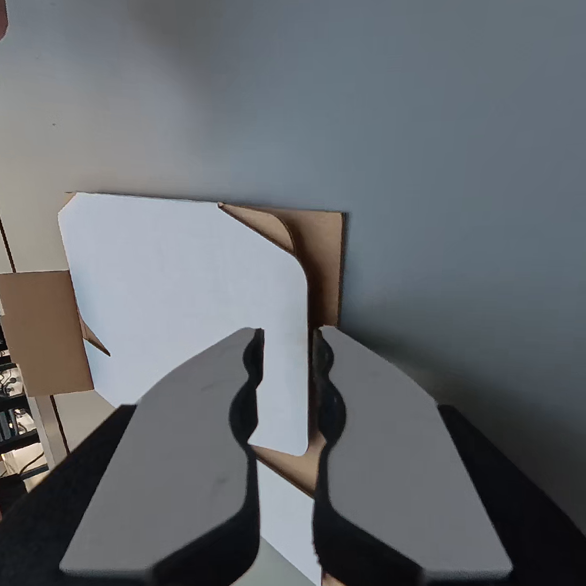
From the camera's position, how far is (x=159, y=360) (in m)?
0.250

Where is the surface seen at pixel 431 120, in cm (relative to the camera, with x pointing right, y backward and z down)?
(3.3, -11.4, -4.0)

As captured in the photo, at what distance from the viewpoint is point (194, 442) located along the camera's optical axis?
80mm

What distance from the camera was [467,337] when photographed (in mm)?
112

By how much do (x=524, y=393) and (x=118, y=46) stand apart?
0.224m

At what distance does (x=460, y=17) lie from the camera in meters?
0.107

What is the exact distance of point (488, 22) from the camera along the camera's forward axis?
102 mm

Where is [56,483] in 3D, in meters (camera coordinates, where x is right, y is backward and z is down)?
(-0.042, -0.070, 0.034)

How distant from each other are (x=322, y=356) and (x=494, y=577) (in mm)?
71

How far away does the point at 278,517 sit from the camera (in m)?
0.187

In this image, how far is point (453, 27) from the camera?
10.8 cm

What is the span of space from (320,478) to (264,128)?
122mm

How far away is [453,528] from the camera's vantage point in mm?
63

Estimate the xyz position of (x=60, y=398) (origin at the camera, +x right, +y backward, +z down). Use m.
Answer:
(-0.260, -0.461, 0.122)

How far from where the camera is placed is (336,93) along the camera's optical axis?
133 mm

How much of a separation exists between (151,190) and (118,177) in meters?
0.037
